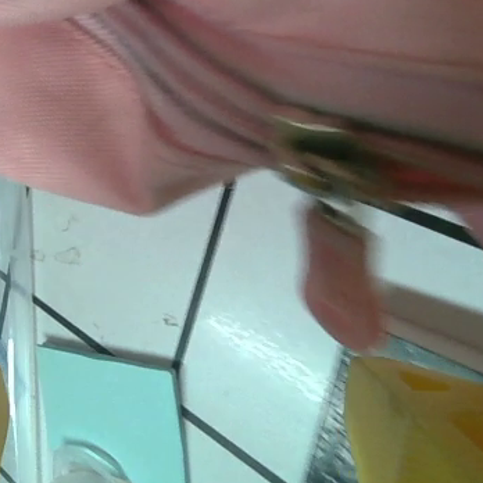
<question>The bag near x=6, y=9 — how far ahead of the fingertips along the approach axis, in centimetres? Leave out the unit.</question>
<answer>3.1</answer>
<question>Would the gripper have to move left or right to meet the bag near x=6, y=9?</question>
<answer>left</answer>
